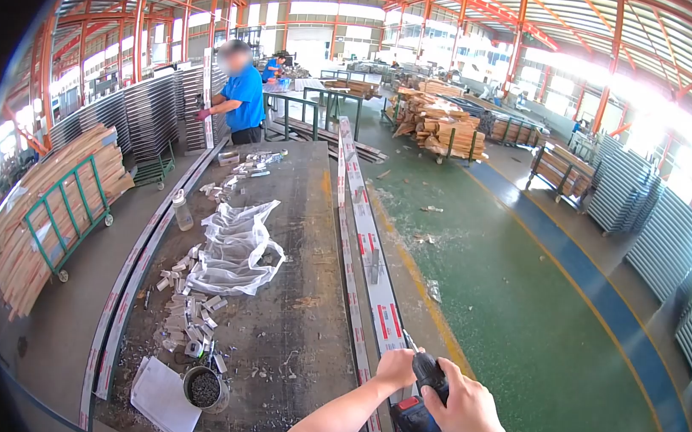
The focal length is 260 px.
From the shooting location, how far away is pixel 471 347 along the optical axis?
1.663m

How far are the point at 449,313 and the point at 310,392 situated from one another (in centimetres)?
161.3

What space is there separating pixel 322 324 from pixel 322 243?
1.536ft

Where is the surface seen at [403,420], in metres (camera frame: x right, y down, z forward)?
(0.099, 0.399, 0.386)

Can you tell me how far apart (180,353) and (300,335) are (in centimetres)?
50.3

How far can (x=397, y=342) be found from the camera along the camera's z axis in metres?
0.591

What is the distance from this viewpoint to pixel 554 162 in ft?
16.161

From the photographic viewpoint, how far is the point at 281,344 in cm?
85.2

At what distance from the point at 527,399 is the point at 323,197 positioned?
2.208 meters

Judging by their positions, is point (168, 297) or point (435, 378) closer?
point (435, 378)

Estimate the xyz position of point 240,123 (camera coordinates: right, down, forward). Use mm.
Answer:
(-1109, -968, 2444)

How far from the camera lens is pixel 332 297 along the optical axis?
104.1cm

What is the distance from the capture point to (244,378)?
2.354ft

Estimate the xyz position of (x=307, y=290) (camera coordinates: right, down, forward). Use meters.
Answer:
(-0.168, 0.314, 1.071)

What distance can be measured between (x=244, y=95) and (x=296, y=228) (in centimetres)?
176.4

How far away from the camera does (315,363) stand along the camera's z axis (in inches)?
31.45

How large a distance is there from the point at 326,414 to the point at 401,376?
7.97 inches

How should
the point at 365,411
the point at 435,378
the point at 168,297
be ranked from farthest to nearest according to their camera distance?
the point at 168,297 > the point at 365,411 > the point at 435,378

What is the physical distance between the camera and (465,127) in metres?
4.698

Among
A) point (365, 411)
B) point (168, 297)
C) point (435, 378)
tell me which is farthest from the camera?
point (168, 297)

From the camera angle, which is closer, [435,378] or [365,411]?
[435,378]

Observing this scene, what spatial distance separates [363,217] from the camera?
1046 millimetres
